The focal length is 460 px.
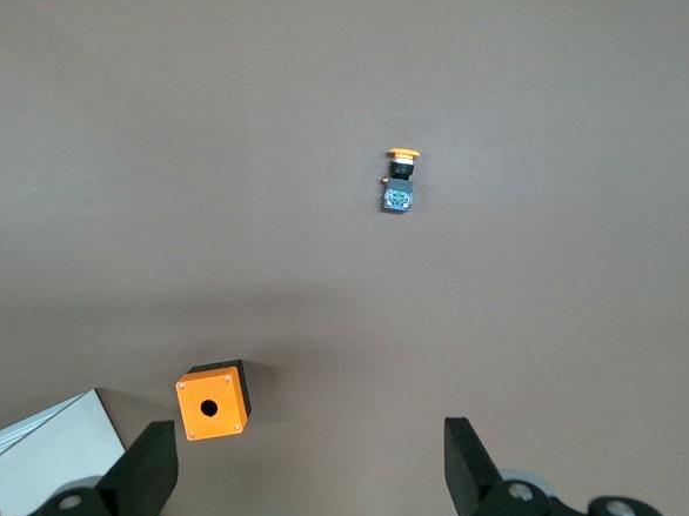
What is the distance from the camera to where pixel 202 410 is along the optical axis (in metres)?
0.569

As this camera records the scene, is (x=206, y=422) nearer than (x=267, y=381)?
Yes

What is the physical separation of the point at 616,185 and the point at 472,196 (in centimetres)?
19.3

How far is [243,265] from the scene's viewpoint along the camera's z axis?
612mm

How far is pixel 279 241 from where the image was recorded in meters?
0.609

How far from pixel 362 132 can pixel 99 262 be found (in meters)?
0.396

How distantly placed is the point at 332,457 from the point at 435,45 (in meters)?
0.575

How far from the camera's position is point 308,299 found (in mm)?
617

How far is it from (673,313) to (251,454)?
2.025ft

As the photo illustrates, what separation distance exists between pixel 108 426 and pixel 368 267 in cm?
42.2

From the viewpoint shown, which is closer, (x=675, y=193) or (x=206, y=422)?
(x=206, y=422)

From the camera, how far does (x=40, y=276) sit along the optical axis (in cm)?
61.3

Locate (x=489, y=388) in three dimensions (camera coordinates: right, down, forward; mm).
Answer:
(202, 181, 631)

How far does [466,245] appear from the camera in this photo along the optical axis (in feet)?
2.004

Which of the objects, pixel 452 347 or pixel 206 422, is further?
pixel 452 347

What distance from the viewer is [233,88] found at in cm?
58.9

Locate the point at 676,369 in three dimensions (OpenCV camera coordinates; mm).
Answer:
(461, 155, 629)

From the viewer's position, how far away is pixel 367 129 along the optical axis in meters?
0.595

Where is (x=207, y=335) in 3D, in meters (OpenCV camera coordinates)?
(-0.188, 0.107, 0.622)

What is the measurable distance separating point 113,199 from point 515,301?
55.9 centimetres

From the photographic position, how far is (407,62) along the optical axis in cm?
58.6
